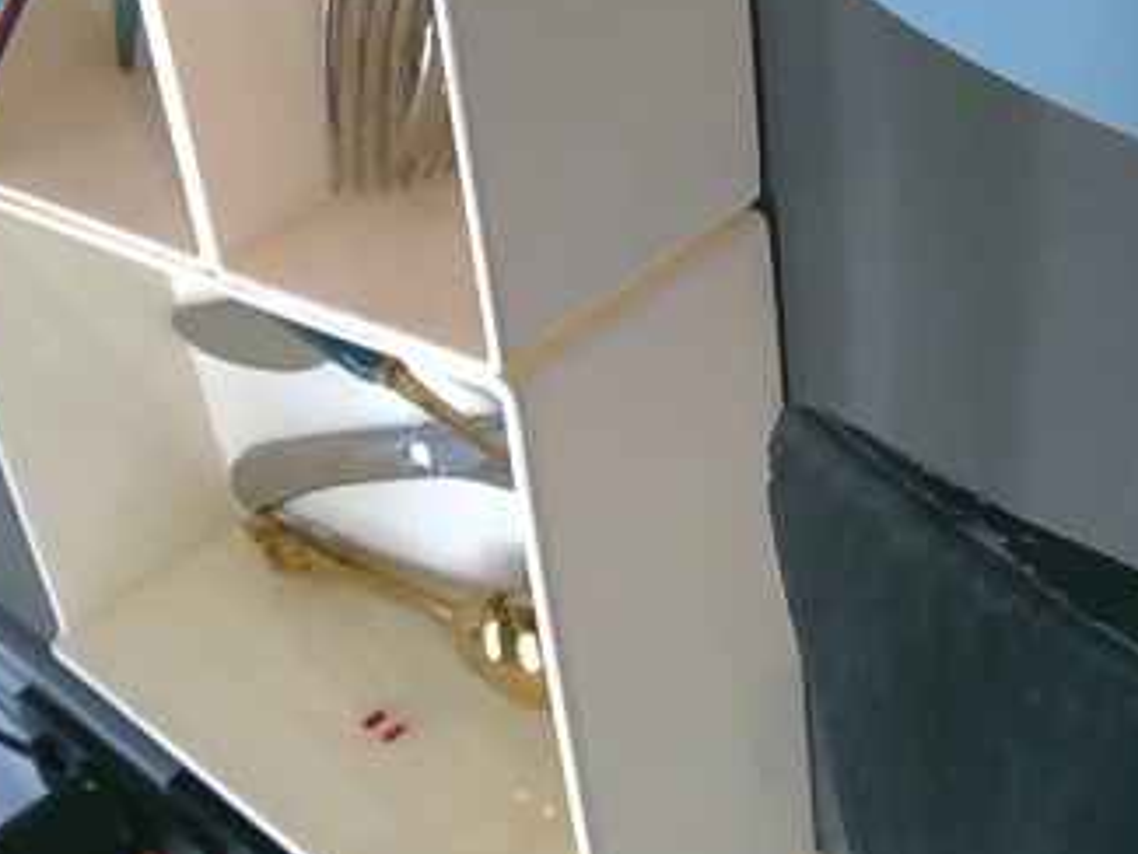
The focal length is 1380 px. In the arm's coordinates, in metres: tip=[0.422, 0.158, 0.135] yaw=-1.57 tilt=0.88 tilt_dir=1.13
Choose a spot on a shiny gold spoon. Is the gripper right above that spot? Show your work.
Shiny gold spoon: at (491, 628)
Where the gripper would land: (919, 114)
Gap right in the image ≈ -0.074 m
Gap up in the image ≈ -0.167 m
Image right, in the arm's axes = (cos(yaw), sin(yaw)) = (cos(-1.57), sin(-1.57)) = (0.001, -1.000)
Image up, in the arm's axes = (-sin(yaw), cos(yaw)) = (1.000, 0.001)
Move = gap right × image right + gap up × image up = -0.074 × (0.001, -1.000) + (-0.167) × (1.000, 0.001) = (-0.167, 0.074) m
Target = tip + move = (0.422, 0.158) + (-0.167, 0.074) = (0.255, 0.232) m
Length of the move = √((-0.167)² + 0.074²) = 0.183 m
Lined up (within 0.02 m)? 0.183 ≥ 0.02, so no
